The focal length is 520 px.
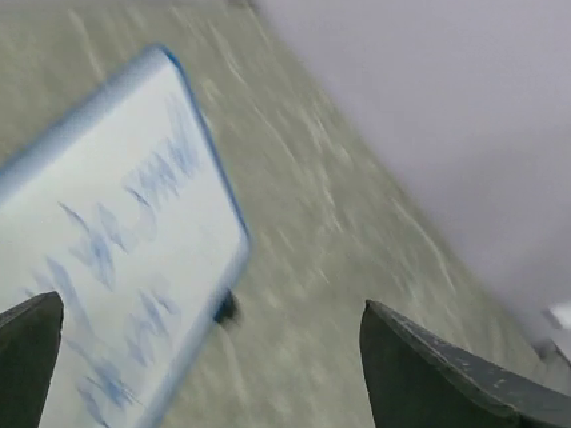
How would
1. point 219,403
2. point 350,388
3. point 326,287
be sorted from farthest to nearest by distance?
point 326,287, point 350,388, point 219,403

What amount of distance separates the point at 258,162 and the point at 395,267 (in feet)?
0.74

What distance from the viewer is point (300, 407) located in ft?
1.60

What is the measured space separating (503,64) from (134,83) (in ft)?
1.73

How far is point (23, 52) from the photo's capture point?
0.54 metres

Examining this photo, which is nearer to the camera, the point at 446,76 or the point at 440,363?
the point at 440,363

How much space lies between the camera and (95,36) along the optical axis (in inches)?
24.09

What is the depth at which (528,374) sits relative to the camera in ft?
2.40

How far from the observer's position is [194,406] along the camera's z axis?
0.43 m

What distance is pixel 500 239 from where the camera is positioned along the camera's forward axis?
0.78m

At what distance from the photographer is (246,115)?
0.69 metres

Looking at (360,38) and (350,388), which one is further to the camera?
(360,38)

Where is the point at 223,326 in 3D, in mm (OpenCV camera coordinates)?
(-59, 107, 488)

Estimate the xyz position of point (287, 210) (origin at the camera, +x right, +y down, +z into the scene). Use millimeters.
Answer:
(1, -4, 634)

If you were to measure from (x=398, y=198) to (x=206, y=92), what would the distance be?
0.32 metres

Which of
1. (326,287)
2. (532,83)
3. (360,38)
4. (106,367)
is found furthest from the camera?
(360,38)

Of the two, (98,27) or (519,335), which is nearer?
(98,27)

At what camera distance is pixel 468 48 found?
734 millimetres

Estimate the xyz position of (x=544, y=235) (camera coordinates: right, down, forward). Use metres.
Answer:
(0.351, 0.031, 0.747)

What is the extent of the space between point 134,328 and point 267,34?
61.2 centimetres

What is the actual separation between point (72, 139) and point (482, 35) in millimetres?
587

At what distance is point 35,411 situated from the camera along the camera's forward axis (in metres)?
0.12

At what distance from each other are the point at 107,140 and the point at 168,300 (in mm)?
132
